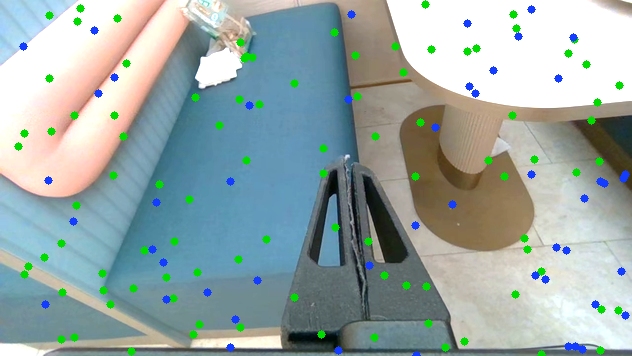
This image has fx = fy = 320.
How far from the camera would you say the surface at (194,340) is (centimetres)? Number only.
95.0
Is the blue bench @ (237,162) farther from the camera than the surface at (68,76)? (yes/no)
Yes.
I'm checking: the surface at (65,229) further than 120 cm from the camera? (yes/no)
No.
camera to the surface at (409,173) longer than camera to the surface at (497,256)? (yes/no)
Yes.
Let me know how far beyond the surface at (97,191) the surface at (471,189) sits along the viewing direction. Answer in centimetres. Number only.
52.8
